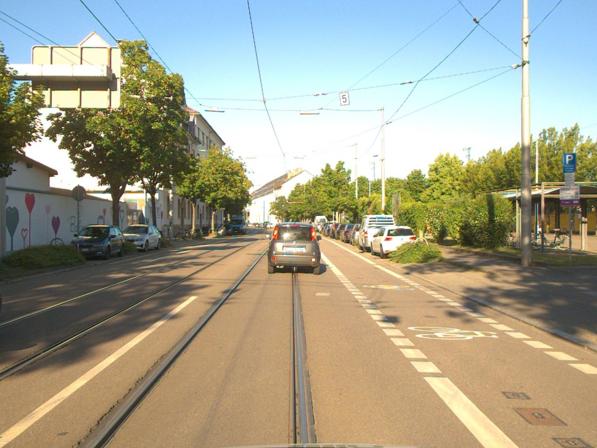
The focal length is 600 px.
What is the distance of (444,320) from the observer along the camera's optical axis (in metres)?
9.96

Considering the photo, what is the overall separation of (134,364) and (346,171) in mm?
62259

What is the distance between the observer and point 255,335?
8166 mm

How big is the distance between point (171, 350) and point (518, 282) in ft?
35.9

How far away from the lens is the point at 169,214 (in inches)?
2343

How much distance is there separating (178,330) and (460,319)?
4.66 metres

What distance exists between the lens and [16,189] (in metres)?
26.9

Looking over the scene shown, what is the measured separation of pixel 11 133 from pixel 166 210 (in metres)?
39.9

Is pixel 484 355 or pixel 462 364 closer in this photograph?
pixel 462 364

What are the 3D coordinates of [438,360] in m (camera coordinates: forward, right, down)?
(6.97, 1.62, 1.50)

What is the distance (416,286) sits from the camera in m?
15.4

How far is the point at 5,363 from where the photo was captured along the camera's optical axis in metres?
6.73

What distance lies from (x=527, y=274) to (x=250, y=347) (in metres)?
12.1

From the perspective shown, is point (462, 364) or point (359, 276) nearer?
point (462, 364)

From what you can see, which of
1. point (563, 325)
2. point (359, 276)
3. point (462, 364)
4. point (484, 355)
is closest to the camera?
point (462, 364)

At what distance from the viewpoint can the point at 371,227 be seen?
108 ft

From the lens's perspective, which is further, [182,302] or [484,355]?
[182,302]

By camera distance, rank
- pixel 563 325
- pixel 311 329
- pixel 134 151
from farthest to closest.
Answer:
1. pixel 134 151
2. pixel 563 325
3. pixel 311 329

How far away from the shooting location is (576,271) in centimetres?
1704

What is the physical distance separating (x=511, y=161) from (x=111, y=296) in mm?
60322

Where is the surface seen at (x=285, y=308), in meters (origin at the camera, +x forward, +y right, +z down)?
(10.91, -0.24, 1.45)

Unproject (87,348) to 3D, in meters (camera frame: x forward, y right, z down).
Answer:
(7.46, -2.61, 1.47)

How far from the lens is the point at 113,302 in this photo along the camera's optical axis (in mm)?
11686
